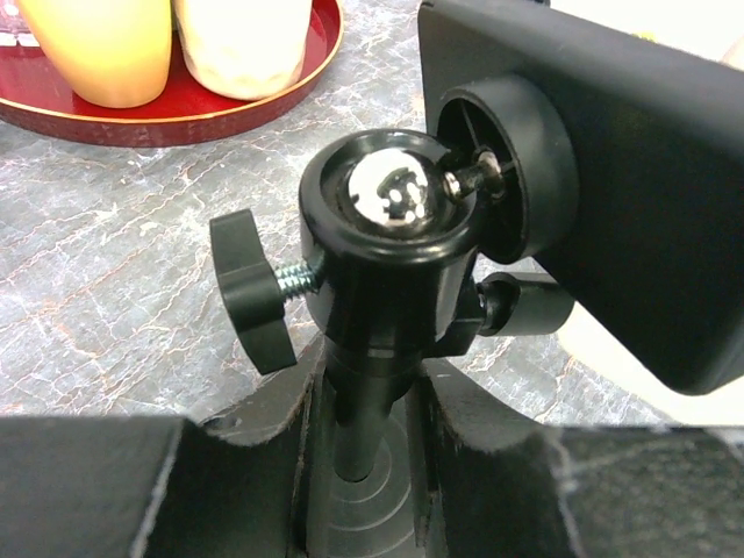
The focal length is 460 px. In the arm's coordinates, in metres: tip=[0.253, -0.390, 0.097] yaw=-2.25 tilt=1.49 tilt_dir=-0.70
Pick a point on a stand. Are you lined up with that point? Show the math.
Stand: at (390, 244)
Going straight down, the gripper lands at: (373, 337)
Offset right in the picture: about -0.013 m, after correcting for the viewing angle (in raw pixels, the point is right of the landing spot)
Offset up in the picture: about -0.026 m, after correcting for the viewing angle (in raw pixels, the point is above the landing spot)
Picture right, in the arm's axes = (cos(yaw), sin(yaw)) = (cos(-2.25), sin(-2.25)) = (-0.628, -0.778)
Picture up, in the arm's axes = (-sin(yaw), cos(yaw)) = (0.778, -0.628)
Move = offset right * picture right + offset up * picture up = -0.013 * (-0.628, -0.778) + (-0.026) * (0.778, -0.628) = (-0.012, 0.026) m
Goal = tip + move = (0.253, -0.390) + (-0.012, 0.026) = (0.241, -0.364) m
Distance to move = sqrt((-0.012)^2 + 0.026^2) = 0.029 m
Lined up (within 0.02 m)? 0.029 >= 0.02, so no
